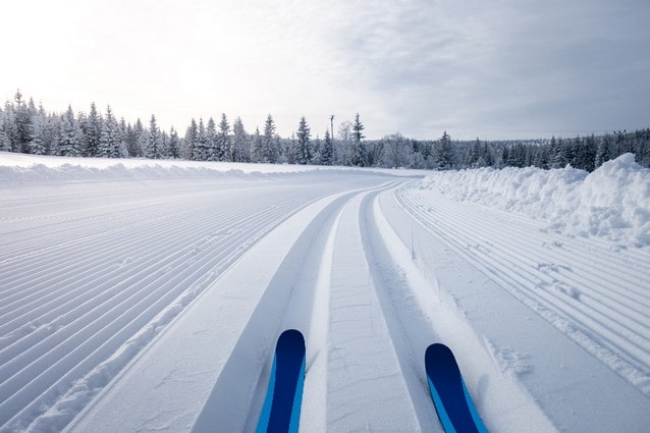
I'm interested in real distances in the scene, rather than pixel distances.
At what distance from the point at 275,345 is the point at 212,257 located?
291 cm

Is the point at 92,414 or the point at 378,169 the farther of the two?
the point at 378,169

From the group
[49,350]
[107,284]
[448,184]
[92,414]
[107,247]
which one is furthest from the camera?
[448,184]

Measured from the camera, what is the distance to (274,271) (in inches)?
185

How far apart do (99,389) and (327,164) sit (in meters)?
61.4

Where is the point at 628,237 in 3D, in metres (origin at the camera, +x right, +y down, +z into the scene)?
(4.55, 0.32, 4.49)

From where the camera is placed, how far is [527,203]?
310 inches

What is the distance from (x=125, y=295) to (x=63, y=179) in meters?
14.5

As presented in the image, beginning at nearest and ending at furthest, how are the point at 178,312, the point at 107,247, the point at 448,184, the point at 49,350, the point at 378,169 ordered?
the point at 49,350 → the point at 178,312 → the point at 107,247 → the point at 448,184 → the point at 378,169

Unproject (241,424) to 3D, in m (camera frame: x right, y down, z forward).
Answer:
(-0.60, 1.51, 2.17)

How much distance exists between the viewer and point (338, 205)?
12086mm

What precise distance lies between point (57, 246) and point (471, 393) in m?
6.97

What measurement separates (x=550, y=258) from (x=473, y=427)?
12.1ft

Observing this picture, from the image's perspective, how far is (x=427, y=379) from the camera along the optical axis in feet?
8.20

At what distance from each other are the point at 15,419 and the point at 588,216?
7.78 meters

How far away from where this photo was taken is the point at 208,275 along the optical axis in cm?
457

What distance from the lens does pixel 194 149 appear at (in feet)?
203

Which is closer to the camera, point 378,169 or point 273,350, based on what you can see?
point 273,350

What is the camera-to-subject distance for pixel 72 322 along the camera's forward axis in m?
3.17

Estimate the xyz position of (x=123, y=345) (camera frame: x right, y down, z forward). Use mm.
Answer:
(-1900, 1222, 2824)

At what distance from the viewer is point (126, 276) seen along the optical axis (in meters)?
4.38

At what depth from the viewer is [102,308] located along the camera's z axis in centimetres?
348

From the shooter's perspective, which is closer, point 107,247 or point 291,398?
point 291,398
